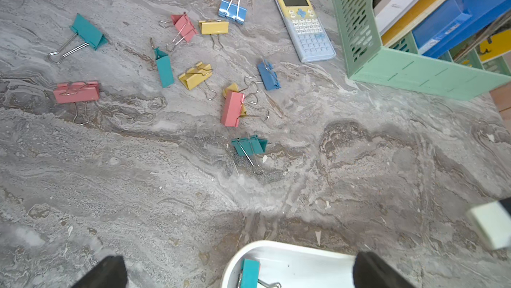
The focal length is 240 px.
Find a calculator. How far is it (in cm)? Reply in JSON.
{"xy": [314, 47], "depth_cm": 47.4}
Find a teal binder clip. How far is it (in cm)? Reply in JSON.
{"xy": [162, 58], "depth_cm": 33.9}
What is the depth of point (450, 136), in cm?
50.1
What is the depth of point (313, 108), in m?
0.438
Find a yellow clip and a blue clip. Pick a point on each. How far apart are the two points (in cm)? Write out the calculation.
Yellow clip: pixel (210, 26), depth ≈ 43.2 cm
Blue clip: pixel (268, 76), depth ≈ 42.5 cm
Difference in the image plane ≈ 13.2 cm
Depth difference = 43.2 - 42.5 = 0.7 cm
Distance = sqrt(difference in the image plane^2 + depth difference^2) = sqrt(13.2^2 + 0.7^2) = 13.2 cm
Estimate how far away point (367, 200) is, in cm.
39.7
